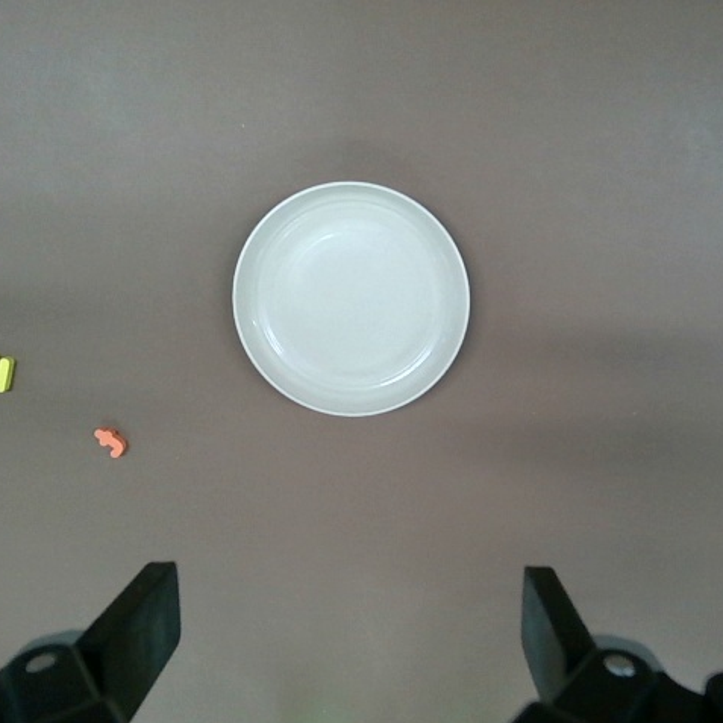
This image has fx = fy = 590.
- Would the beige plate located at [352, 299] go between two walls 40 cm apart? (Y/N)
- Y
